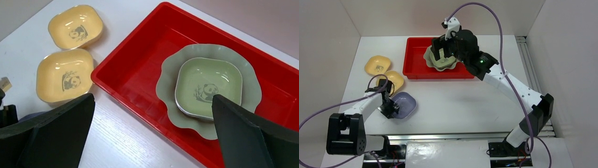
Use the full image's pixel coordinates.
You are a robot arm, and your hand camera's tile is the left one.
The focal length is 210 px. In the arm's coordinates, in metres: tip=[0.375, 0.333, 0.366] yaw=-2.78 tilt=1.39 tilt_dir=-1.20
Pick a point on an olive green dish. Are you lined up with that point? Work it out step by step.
Olive green dish: pixel (208, 87)
Where the gripper would land if lowered straight down: (164, 158)
Error right in the image ≈ 0.106 m
Error up in the image ≈ 0.157 m
Image right, in the arm's axes = (cos(yaw), sin(yaw)) = (cos(-2.78), sin(-2.78)) = (-0.935, -0.354)
Image up, in the arm's axes = (-sin(yaw), cos(yaw)) = (0.354, -0.935)
Move = error right × image right + error up × image up = 0.106 × (-0.935, -0.354) + 0.157 × (0.354, -0.935) = (-0.044, -0.184) m
Target = tip + move = (0.375, 0.333) + (-0.044, -0.184) = (0.331, 0.149) m
Length of the move = √((-0.044)² + (-0.184)²) = 0.189 m
Lined up (within 0.02 m)? 0.189 ≥ 0.02, so no
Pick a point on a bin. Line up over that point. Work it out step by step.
Bin: pixel (129, 61)
Where the gripper would land if lowered straight down: (164, 158)
Error right in the image ≈ -0.089 m
Error up in the image ≈ 0.234 m
Image right, in the arm's axes = (cos(yaw), sin(yaw)) = (cos(-2.78), sin(-2.78)) = (-0.935, -0.354)
Image up, in the arm's axes = (-sin(yaw), cos(yaw)) = (0.354, -0.935)
Move = error right × image right + error up × image up = -0.089 × (-0.935, -0.354) + 0.234 × (0.354, -0.935) = (0.166, -0.187) m
Target = tip + move = (0.375, 0.333) + (0.166, -0.187) = (0.541, 0.146) m
Length of the move = √(0.166² + (-0.187)²) = 0.250 m
Lined up before moving (within 0.02 m)? 0.250 ≥ 0.02, so no
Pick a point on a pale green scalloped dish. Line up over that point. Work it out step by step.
Pale green scalloped dish: pixel (168, 79)
Where the gripper would land if lowered straight down: (164, 158)
Error right in the image ≈ 0.013 m
Error up in the image ≈ 0.162 m
Image right, in the arm's axes = (cos(yaw), sin(yaw)) = (cos(-2.78), sin(-2.78)) = (-0.935, -0.354)
Image up, in the arm's axes = (-sin(yaw), cos(yaw)) = (0.354, -0.935)
Move = error right × image right + error up × image up = 0.013 × (-0.935, -0.354) + 0.162 × (0.354, -0.935) = (0.045, -0.156) m
Target = tip + move = (0.375, 0.333) + (0.045, -0.156) = (0.420, 0.177) m
Length of the move = √(0.045² + (-0.156)²) = 0.162 m
Lined up before moving (within 0.02 m)? 0.162 ≥ 0.02, so no
